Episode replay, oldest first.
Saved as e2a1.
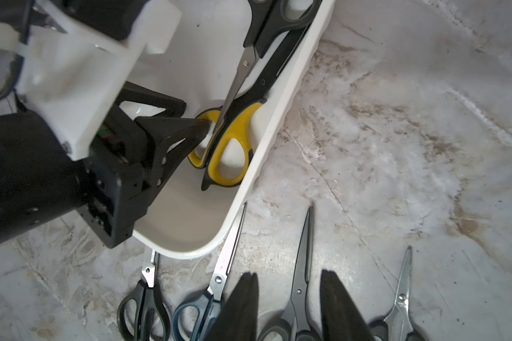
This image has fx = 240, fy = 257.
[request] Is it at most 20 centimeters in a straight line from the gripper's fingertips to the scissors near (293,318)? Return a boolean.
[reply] true
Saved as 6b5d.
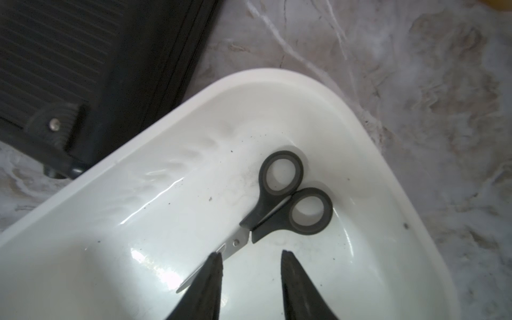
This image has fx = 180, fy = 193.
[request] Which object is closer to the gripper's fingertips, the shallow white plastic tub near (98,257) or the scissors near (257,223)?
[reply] the scissors
